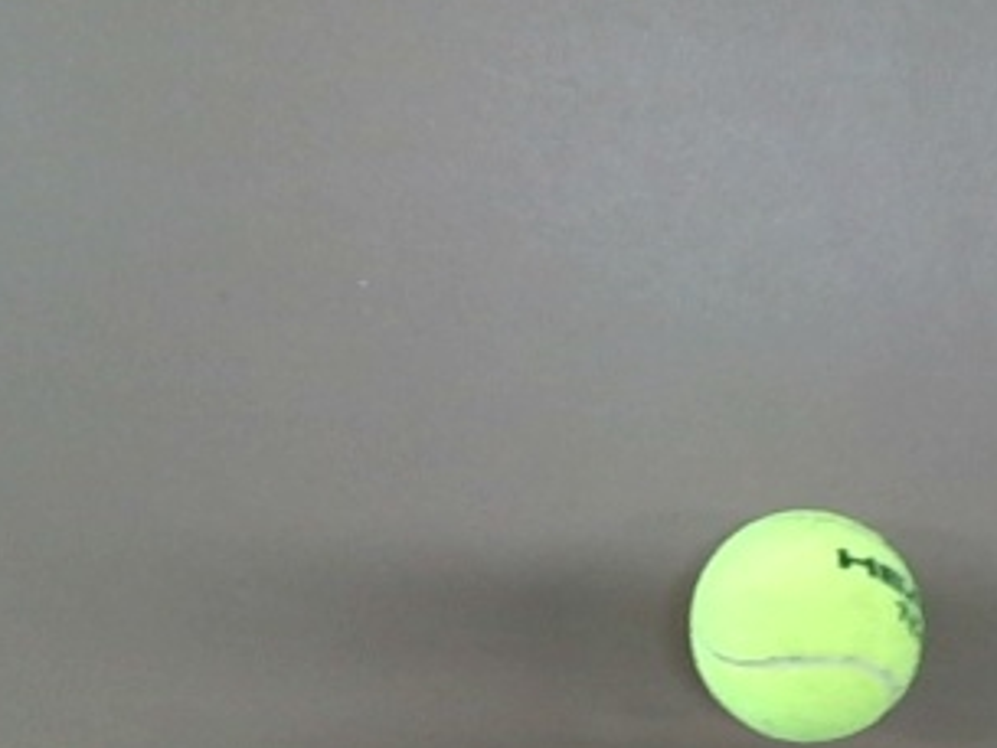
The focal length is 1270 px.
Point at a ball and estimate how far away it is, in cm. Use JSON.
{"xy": [805, 625], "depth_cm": 33.8}
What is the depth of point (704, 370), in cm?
39.5
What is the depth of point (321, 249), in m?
0.402
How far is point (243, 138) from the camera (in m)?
0.402
